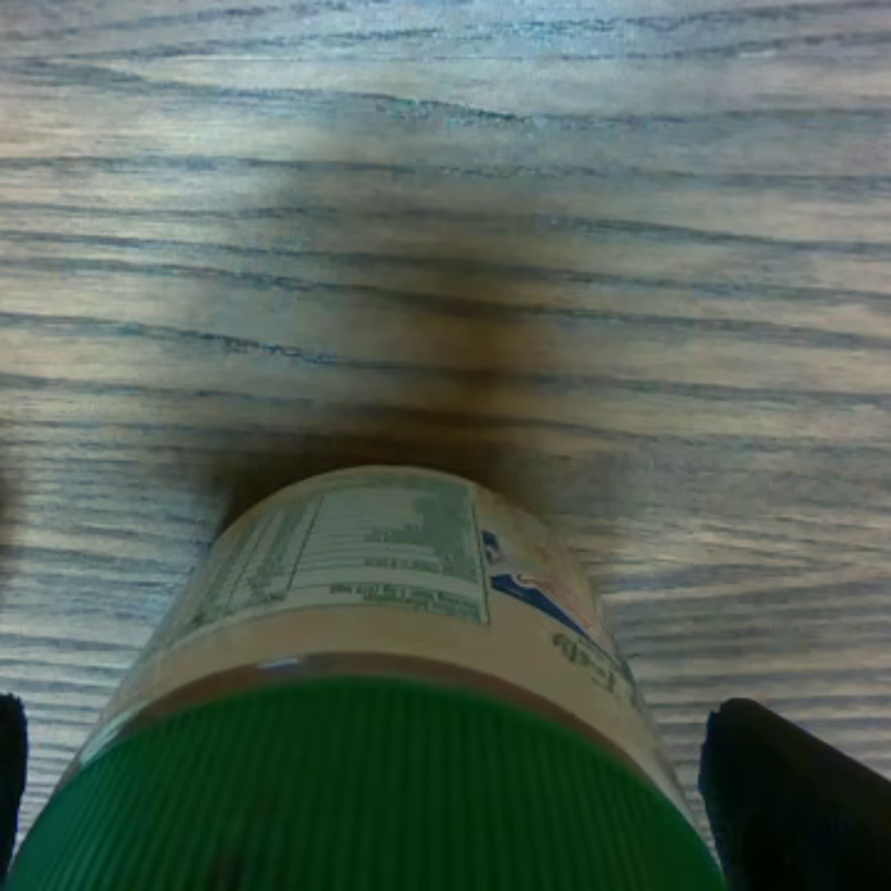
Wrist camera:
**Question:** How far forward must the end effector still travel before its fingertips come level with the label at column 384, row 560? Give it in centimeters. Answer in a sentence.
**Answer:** In the gripper's forward direction, the gap from the tips to the label at column 384, row 560 measures 0.5 cm.

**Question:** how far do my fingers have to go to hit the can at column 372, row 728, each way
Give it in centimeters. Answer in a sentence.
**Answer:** Measured from the fingertips in the gripper frame, the can at column 372, row 728 lies 0.1 cm right, 2.2 cm up and 2.1 cm back.

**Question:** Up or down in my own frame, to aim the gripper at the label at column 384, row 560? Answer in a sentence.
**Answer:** For pointing at the label at column 384, row 560, the required vertical shift in the gripper frame is up.

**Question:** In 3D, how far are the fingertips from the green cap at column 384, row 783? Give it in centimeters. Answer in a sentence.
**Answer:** The distance separating the green cap at column 384, row 783 from the fingertips is 3.5 cm.

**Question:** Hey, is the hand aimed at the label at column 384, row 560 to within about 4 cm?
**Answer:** yes

